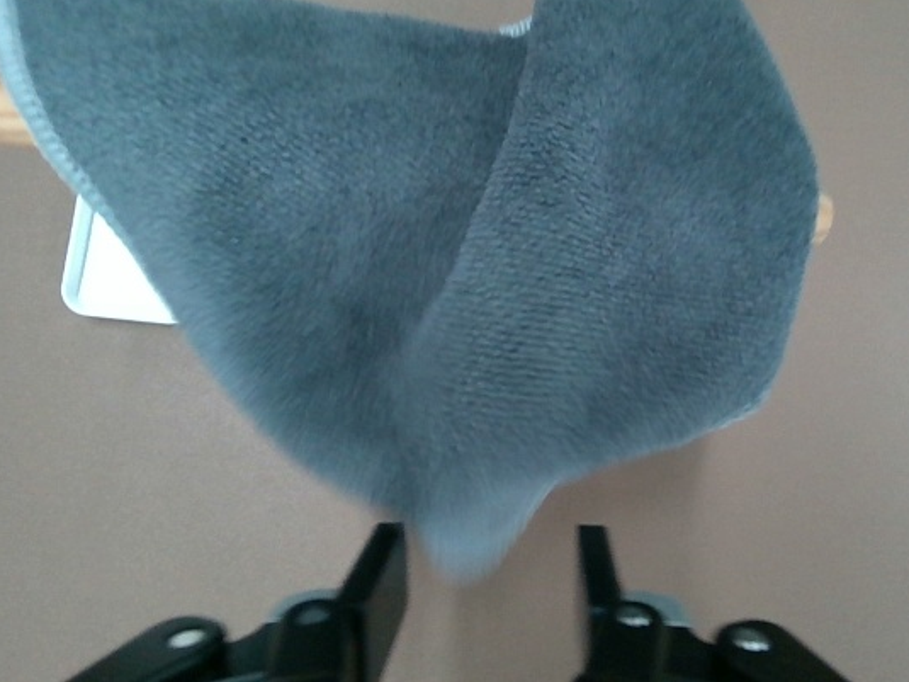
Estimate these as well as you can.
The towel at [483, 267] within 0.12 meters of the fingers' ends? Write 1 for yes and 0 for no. 1
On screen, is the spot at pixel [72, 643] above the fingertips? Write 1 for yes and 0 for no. 0
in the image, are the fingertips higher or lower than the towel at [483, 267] lower
